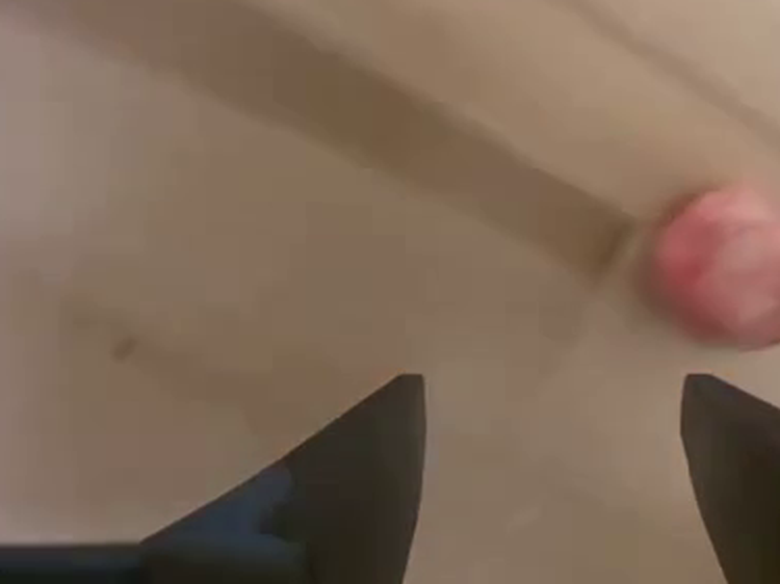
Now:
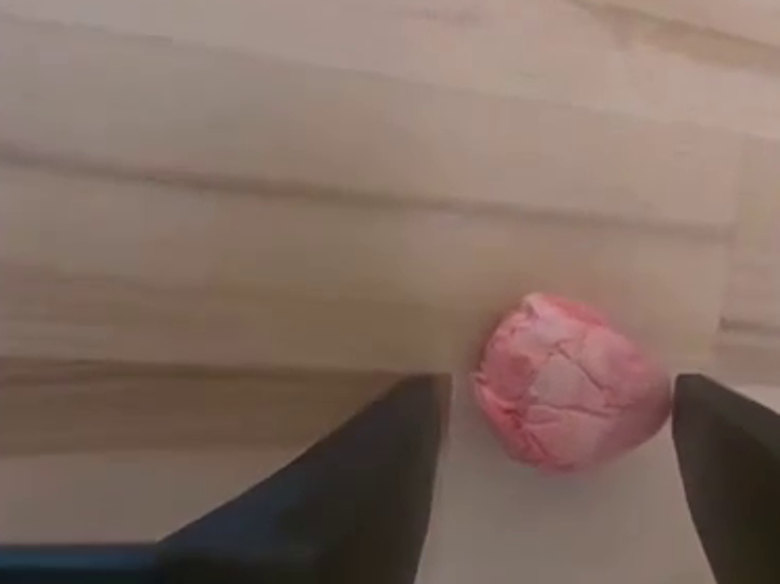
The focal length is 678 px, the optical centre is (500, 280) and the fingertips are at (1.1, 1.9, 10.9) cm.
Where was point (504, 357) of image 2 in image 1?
[701, 219]
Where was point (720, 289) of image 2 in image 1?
out of view
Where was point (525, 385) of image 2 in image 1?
[711, 248]
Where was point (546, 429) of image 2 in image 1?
[717, 290]
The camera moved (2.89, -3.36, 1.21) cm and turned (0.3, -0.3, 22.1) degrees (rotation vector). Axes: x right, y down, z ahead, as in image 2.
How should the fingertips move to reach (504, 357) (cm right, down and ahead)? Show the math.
Match in image 1: (701, 219)
Lens distortion: small
Corrected for the turn = (701, 219) rotated by (-0.3, 0.3, -22.1) degrees = (668, 151)
Disparity in y = 151 - 357 = -206 px
Pixels from centre = 151 - 280 = -129 px
Depth = (focal length * move down - pixels from centre * move ahead) / disparity = (678 * (-3.36) - (-129) * 1.21) / (-206) = (-2278.08 - (-156.09)) / (-206) = -2121.99 / (-206) = 10.3 cm
Right of the camera = (x - centre x) * depth / focal length = (504 - 500) * 10.3 / 678 = 0.1 cm
Down from the camera = (y - centre y) * depth / focal length = (357 - 280) * 10.3 / 678 = 1.2 cm
From the fingertips = (right, down, depth) - fingertips = (0.1, 1.2, 10.3) - (1.1, 1.9, 10.9) = (-1.0, -0.7, -0.6) cm
Would closing now pinch that exact spot? yes
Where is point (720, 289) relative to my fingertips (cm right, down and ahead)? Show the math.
Match in image 1: out of view, so can't triangulate
Depth ≈ 12.5 cm
Right of the camera = (x - centre x) * depth / focal length = (720 - 500) * 12.5 / 678 = 4.1 cm
Down from the camera = (y - centre y) * depth / focal length = (289 - 280) * 12.5 / 678 = 0.2 cm
From the fingertips = (right, down, depth) - fingertips = (4.1, 0.2, 12.5) - (1.1, 1.9, 10.9) = (3.0, -1.7, 1.6) cm
Would closing now pinch that exact spot? no
